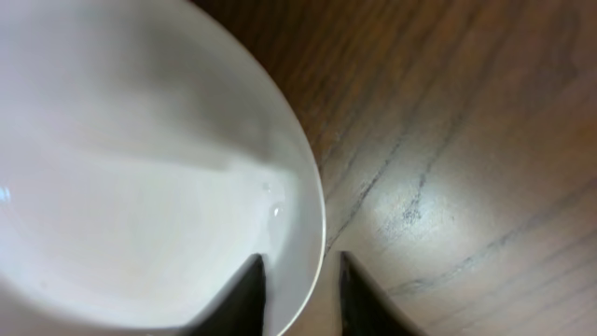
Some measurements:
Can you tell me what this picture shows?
A round white dish, like a plate or shallow bowl, sits on a brown wood-grain surface, with the blurry dark tips of a gripper at the bottom edge.

Is distance camera to the white plate at column 141, row 168 smaller than 30 cm?
Yes

depth of the spot at column 470, row 81
Answer in centimetres.
10.4 cm

